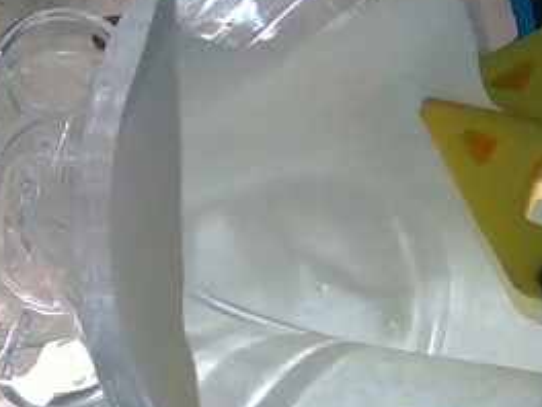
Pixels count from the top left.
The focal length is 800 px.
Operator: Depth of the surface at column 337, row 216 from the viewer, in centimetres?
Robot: 15.7
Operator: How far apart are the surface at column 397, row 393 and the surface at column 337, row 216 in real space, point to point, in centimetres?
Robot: 3.6
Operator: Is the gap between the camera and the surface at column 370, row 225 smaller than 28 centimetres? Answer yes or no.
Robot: Yes
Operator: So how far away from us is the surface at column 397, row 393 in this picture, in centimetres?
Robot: 16.3
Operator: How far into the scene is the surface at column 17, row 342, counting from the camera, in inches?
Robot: 12.1
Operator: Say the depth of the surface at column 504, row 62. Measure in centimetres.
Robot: 12.8
